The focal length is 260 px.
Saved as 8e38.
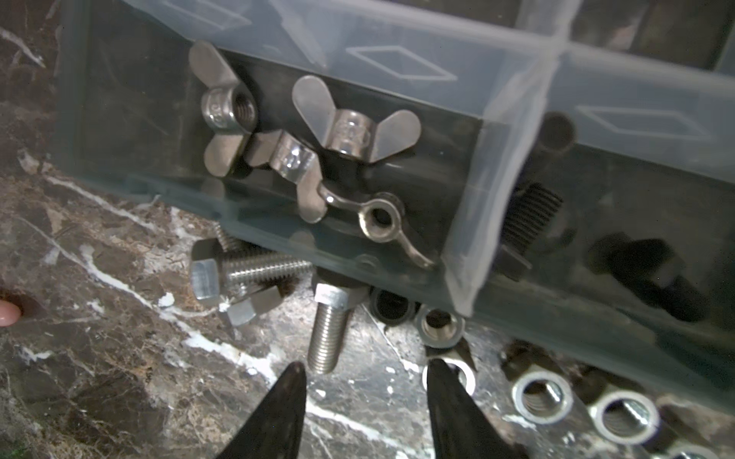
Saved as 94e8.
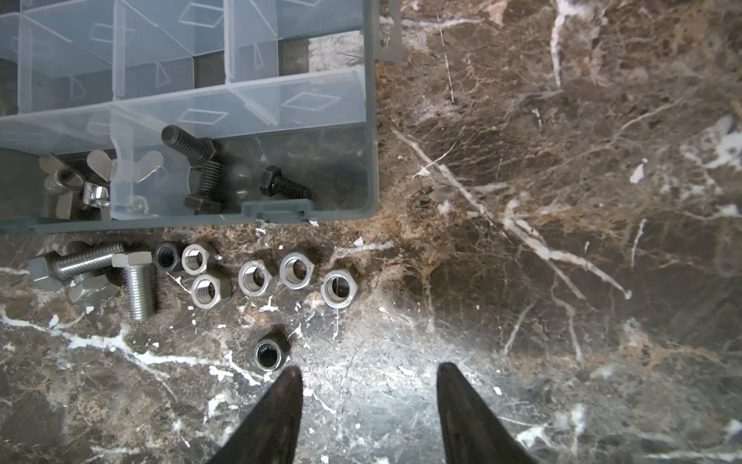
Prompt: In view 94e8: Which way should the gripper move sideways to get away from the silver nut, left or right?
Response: right

